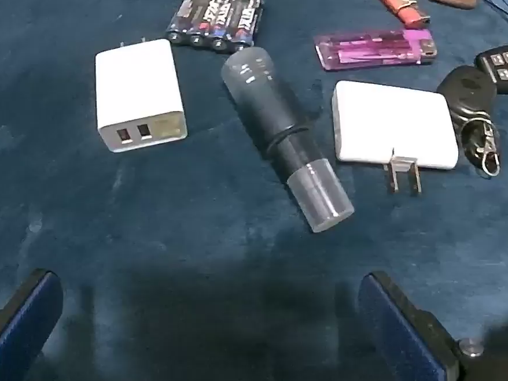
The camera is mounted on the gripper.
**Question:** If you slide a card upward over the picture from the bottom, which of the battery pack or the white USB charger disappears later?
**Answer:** The battery pack

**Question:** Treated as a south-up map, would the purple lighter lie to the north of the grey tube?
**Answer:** No

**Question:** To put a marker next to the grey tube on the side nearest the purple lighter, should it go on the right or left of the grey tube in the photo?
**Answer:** Right

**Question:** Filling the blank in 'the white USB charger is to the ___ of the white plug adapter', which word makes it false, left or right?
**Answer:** Right

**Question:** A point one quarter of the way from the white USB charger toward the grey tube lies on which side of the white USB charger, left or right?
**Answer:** Right

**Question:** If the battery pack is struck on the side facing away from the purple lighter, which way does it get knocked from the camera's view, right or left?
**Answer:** Right

